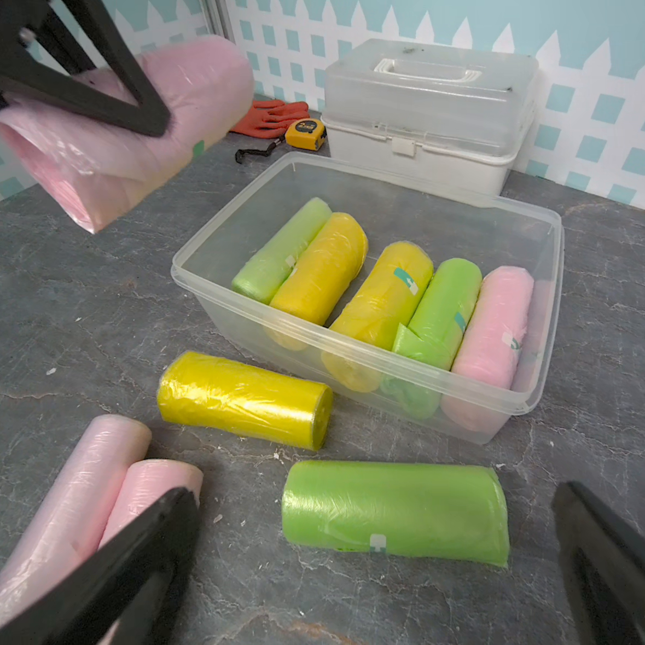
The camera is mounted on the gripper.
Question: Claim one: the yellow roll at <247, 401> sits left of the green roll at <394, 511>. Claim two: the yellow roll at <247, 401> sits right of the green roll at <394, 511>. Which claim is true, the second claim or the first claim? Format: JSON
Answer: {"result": "the first claim"}

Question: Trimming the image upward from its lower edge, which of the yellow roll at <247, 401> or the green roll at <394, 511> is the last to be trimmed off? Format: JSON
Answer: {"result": "the yellow roll"}

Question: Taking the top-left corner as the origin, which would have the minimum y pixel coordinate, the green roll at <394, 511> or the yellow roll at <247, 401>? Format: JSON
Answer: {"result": "the yellow roll"}

